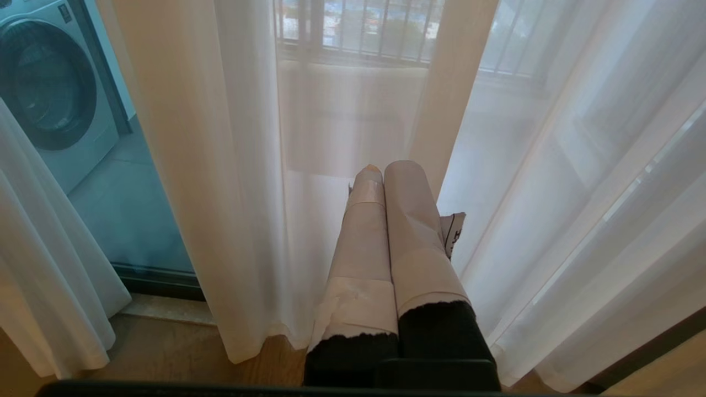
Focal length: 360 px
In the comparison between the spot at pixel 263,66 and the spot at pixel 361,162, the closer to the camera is the spot at pixel 263,66.
